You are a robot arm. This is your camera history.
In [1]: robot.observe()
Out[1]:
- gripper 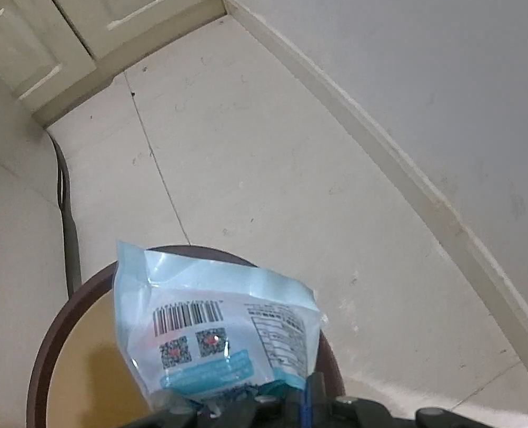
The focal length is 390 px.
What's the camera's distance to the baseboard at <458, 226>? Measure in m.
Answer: 0.441m
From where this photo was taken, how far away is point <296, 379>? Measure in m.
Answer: 0.119m
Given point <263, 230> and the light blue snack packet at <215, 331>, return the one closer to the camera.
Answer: the light blue snack packet at <215, 331>
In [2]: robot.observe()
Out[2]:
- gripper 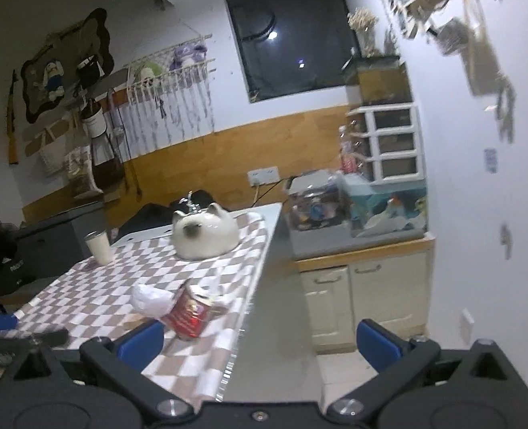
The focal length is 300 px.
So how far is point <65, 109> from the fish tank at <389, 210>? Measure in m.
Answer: 2.127m
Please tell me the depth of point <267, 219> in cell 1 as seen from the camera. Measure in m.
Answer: 0.584m
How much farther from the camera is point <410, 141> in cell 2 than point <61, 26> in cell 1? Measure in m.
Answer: 0.265m
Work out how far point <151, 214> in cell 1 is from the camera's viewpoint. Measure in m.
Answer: 0.648m
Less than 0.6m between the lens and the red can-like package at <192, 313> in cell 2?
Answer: yes
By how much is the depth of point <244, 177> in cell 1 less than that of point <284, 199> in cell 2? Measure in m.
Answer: 1.017m
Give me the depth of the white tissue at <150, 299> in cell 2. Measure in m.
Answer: 0.417m
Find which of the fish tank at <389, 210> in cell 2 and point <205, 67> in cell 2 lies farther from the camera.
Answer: point <205, 67> in cell 2
